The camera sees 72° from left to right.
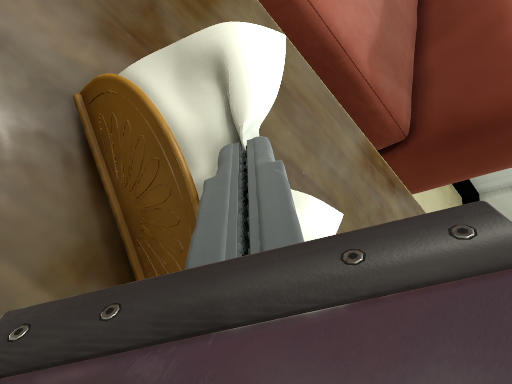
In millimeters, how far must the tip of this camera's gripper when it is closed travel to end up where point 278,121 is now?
188

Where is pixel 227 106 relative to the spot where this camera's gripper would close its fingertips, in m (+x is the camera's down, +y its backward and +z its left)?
(-0.029, -0.001, 0.011)

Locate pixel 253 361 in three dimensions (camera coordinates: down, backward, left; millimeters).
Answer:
(25, -53, 0)

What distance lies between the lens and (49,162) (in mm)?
201

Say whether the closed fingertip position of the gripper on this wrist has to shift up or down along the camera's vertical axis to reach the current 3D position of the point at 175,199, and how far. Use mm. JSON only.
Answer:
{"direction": "down", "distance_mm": 20}

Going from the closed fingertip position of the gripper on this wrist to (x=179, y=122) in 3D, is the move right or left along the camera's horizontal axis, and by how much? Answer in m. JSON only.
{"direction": "left", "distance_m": 0.037}

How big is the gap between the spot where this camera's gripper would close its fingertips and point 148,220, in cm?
6.6

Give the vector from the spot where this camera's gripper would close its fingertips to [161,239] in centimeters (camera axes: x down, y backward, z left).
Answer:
(4.2, -0.9, 4.8)

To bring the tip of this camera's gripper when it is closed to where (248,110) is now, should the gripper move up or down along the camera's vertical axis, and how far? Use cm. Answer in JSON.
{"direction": "up", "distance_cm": 2.4}

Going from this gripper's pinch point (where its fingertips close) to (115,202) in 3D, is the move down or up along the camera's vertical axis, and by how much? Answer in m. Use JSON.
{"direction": "down", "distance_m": 0.022}

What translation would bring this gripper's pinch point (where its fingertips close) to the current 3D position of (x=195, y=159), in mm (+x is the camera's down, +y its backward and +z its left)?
(-1, -3, 29)

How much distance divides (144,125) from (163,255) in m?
0.071

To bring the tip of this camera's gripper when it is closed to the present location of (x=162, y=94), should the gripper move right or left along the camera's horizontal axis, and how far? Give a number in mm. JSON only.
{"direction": "left", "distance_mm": 47}

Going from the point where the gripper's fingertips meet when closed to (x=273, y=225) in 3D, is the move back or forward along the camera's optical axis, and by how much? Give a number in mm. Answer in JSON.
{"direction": "back", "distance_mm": 82}

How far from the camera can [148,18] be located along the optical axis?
0.279 metres

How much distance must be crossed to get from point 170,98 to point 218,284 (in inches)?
5.60

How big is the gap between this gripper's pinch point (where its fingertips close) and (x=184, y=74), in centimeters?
5.8

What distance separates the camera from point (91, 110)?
214 millimetres

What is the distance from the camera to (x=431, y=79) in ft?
2.697

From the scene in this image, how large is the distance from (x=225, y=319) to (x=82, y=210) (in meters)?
0.173
